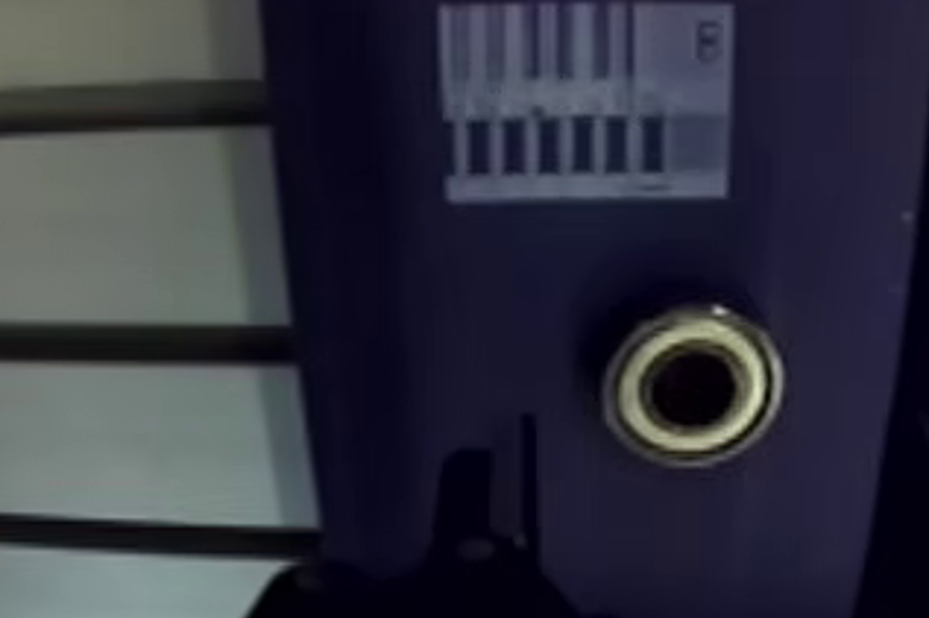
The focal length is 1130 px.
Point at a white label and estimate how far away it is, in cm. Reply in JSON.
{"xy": [587, 103], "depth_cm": 19.2}
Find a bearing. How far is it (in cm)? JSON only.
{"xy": [696, 385], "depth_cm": 21.1}
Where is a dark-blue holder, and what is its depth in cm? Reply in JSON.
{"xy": [868, 130], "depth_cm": 19.4}
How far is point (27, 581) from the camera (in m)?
0.251
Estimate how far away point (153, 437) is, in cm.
23.2
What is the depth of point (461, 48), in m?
0.187
